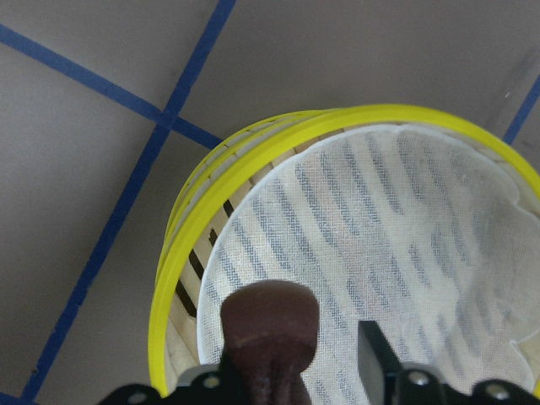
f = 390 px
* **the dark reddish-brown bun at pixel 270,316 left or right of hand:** Left
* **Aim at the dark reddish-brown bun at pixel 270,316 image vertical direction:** Up
